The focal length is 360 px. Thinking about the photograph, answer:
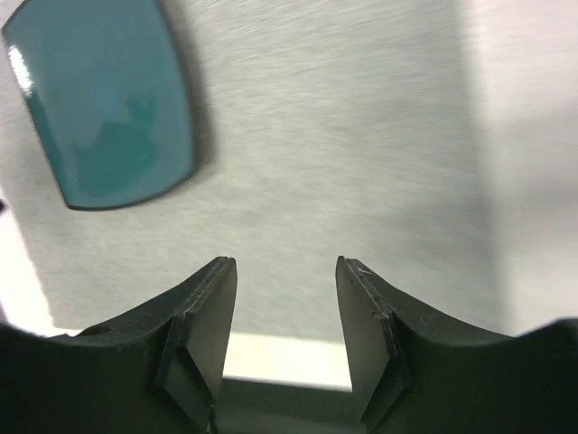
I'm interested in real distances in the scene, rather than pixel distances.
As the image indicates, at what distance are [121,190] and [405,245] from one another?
239 mm

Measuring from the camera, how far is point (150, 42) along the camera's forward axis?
0.254 m

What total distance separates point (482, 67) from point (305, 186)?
12.7cm

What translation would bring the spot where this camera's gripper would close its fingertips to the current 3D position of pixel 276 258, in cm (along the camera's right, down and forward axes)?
(-0.5, 1.4, 13.0)

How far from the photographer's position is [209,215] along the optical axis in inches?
11.68

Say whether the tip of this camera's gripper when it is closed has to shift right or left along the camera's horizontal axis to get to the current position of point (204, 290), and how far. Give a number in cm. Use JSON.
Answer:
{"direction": "left", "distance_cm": 2.2}

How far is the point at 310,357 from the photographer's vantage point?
0.956ft

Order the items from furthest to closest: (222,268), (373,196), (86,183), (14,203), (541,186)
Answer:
(14,203), (86,183), (373,196), (541,186), (222,268)

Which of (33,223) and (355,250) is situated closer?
(355,250)

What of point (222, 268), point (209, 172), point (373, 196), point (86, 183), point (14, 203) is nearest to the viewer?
point (222, 268)

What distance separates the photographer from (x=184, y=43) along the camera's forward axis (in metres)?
0.264

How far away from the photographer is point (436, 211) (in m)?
0.220

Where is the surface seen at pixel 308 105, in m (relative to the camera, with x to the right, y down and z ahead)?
(0.014, -0.073, 0.236)

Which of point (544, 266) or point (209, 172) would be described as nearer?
point (544, 266)

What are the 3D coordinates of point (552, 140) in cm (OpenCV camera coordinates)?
(14.0, -4.0, 18.6)

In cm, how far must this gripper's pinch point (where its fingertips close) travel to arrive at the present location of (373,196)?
10.8

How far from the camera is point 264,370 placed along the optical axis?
31.7cm

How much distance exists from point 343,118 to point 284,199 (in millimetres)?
71

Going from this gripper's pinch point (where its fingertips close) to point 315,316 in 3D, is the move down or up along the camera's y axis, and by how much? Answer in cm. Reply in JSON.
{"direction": "down", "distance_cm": 6.0}

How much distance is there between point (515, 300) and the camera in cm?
21.4

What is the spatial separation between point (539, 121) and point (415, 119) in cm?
6.3

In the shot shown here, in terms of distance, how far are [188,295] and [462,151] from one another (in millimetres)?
177

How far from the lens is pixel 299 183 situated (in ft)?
0.833

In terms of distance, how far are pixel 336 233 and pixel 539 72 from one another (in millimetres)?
147

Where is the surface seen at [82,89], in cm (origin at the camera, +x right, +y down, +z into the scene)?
(-17.5, -10.7, 30.1)

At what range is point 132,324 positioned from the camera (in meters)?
0.080

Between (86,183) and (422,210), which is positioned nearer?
(422,210)
